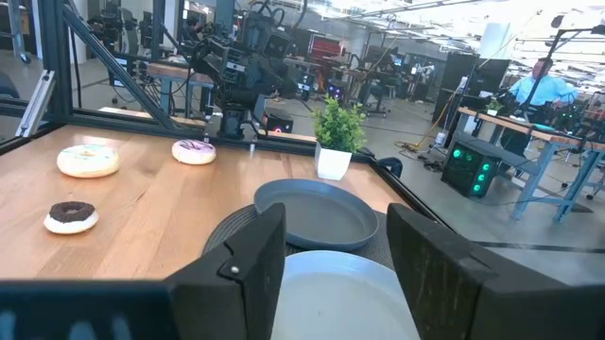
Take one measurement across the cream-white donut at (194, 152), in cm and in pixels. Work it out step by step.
True size ≈ 8.0 cm
Edge pixels: (172, 152), (215, 152)
Size in pixels = 215 - 172 = 43 px
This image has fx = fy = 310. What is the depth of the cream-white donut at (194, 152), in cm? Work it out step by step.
Depth = focal length * true size / size in pixels = 310 * 8.0 / 43 = 57.7 cm
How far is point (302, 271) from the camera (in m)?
0.354
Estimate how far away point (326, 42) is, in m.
4.139
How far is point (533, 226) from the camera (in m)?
2.794
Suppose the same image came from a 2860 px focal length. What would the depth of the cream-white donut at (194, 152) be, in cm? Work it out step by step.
Depth = focal length * true size / size in pixels = 2860 * 8.0 / 43 = 532.1 cm
